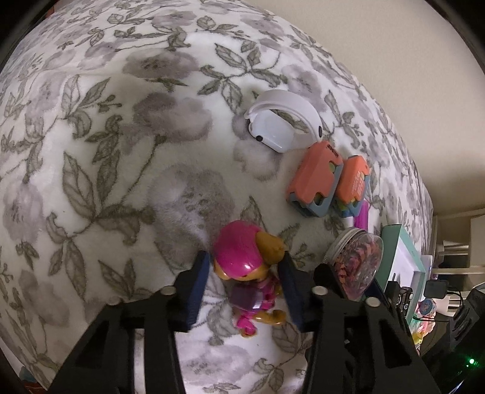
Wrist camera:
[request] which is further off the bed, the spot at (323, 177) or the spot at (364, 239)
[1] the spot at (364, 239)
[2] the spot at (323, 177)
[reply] 1
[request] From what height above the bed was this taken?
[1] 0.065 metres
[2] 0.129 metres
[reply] 2
